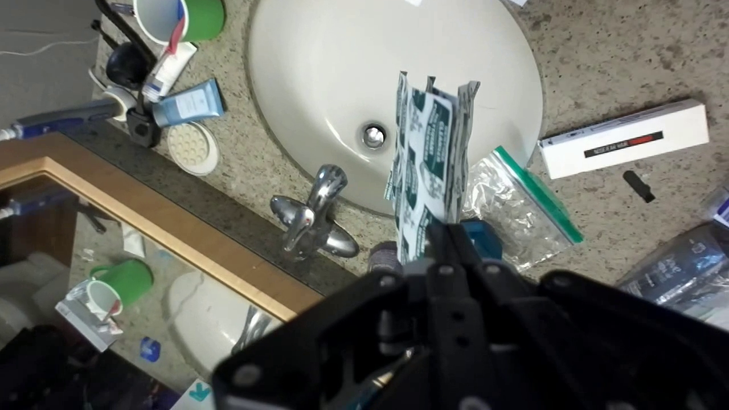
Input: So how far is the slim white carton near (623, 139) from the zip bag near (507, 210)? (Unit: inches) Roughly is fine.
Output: ~6 inches
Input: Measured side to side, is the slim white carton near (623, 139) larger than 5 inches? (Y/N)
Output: N
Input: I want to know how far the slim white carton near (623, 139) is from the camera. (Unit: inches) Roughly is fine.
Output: ~18 inches
